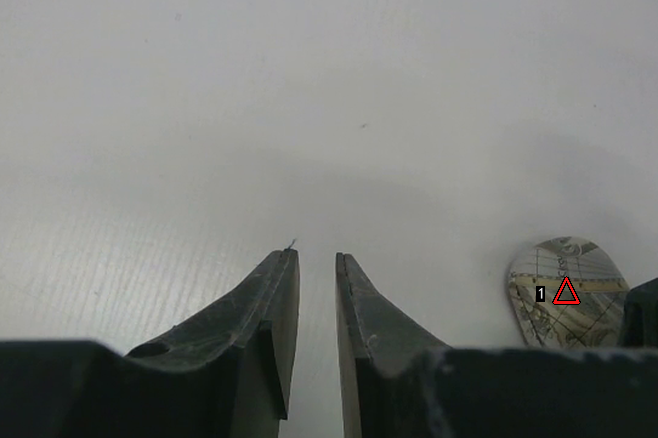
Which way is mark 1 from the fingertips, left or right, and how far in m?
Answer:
0.125 right
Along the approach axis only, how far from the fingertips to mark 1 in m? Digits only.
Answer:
0.039
